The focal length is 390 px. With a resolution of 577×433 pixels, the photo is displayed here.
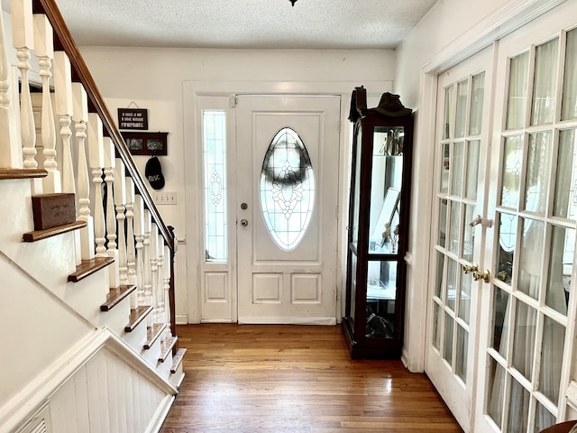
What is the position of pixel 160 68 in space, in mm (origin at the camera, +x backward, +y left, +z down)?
(-3170, 1045, -1215)

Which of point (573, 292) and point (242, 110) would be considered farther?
point (242, 110)

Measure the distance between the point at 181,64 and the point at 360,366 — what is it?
2.72 m

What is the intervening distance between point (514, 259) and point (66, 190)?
5.71ft

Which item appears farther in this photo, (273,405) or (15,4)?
(273,405)

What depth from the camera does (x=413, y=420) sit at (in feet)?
7.04

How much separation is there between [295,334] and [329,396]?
92 cm

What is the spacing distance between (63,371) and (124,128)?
2.44m

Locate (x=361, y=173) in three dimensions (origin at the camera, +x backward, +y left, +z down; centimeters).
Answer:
(-268, -51, -30)

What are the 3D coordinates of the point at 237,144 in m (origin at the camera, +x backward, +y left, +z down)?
(-3.27, 0.43, -0.60)

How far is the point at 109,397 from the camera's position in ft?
5.07

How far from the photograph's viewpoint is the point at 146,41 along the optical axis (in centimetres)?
299

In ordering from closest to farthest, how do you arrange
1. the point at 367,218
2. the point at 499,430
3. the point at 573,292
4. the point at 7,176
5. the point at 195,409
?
the point at 7,176 → the point at 573,292 → the point at 499,430 → the point at 195,409 → the point at 367,218

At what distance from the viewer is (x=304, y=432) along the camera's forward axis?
204 centimetres

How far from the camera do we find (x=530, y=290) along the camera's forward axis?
1520 mm

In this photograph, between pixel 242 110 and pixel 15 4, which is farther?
pixel 242 110

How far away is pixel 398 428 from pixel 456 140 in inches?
63.5

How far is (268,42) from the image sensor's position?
9.89 ft

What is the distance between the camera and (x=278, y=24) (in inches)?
104

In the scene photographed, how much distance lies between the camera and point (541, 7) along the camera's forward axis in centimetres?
139

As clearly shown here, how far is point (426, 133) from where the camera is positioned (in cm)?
246

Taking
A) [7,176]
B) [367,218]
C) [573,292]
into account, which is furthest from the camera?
[367,218]

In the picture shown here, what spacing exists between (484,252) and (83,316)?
175 centimetres
